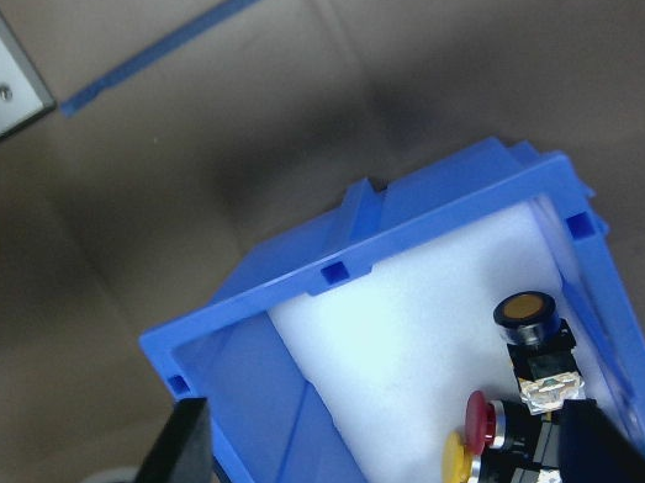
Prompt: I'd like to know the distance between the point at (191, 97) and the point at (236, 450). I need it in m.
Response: Best guess: 0.215 m.

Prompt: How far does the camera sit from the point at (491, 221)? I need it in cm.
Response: Close to 34.5 cm.

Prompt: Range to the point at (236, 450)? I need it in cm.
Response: 28.0 cm or so.

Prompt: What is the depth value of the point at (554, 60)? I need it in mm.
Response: It's roughly 321 mm from the lens.

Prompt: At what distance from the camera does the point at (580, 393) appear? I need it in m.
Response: Close to 0.317 m.

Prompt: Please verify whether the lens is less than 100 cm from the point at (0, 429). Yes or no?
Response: yes

